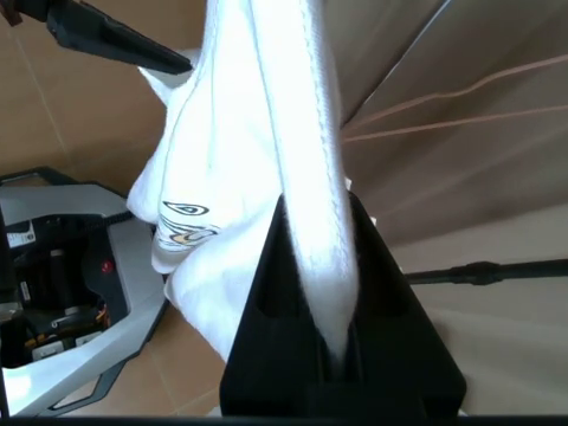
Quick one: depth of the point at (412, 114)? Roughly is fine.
35 in
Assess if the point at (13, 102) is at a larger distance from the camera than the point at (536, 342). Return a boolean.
True
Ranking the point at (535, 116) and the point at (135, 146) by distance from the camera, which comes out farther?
The point at (135, 146)
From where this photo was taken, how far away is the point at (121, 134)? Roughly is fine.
46 in
